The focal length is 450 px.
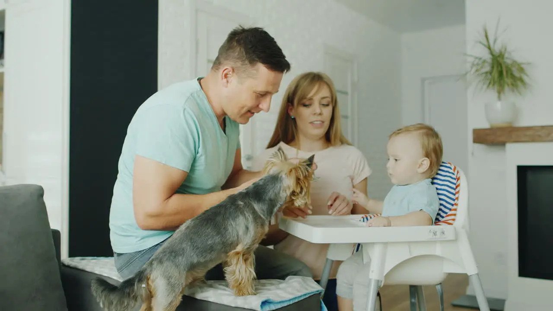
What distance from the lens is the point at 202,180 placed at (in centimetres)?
157

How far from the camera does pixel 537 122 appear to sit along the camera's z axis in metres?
3.62

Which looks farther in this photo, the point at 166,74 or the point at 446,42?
the point at 446,42

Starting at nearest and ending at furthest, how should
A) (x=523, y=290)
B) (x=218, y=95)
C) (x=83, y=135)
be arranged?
(x=218, y=95) < (x=83, y=135) < (x=523, y=290)

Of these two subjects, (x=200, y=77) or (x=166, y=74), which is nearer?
(x=200, y=77)

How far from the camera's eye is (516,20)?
3.70 metres

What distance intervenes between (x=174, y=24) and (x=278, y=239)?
81.8 inches

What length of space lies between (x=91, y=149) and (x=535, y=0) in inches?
139

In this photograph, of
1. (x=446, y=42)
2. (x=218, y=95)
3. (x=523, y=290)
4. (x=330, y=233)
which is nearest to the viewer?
(x=330, y=233)

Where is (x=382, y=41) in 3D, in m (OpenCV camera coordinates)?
(1.55, -1.66, 6.60)

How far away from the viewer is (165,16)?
3418mm

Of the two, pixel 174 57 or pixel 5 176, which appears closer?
pixel 5 176

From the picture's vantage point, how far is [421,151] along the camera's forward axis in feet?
5.60

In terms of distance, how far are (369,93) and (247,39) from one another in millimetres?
4965

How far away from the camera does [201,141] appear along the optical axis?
149 centimetres

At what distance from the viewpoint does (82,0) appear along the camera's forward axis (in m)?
2.82

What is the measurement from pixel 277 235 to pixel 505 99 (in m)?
2.57

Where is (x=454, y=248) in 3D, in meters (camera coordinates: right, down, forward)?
(0.56, 0.29, 1.42)

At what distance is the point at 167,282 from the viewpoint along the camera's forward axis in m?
1.26

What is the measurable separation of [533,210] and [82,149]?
3.28 m

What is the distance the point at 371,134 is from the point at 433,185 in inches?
186

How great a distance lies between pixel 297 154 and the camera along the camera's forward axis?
92.0 inches

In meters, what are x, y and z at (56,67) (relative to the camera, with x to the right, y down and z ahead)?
(-1.35, -0.54, 2.79)
